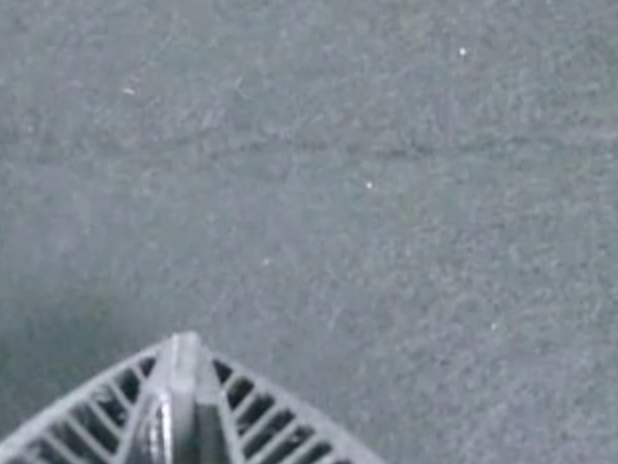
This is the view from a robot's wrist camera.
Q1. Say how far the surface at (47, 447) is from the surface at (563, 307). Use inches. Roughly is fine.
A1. Approx. 4 inches.

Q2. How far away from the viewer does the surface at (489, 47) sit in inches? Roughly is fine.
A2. Approx. 7 inches.

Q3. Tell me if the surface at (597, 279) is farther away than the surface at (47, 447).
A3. Yep.

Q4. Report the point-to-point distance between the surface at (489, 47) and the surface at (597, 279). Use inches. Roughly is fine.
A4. Approx. 2 inches.

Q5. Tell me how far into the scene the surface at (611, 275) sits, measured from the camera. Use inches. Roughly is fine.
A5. Approx. 7 inches.

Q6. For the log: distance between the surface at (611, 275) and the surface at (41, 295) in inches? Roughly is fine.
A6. Approx. 4 inches.

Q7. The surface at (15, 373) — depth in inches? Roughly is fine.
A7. Approx. 7 inches.

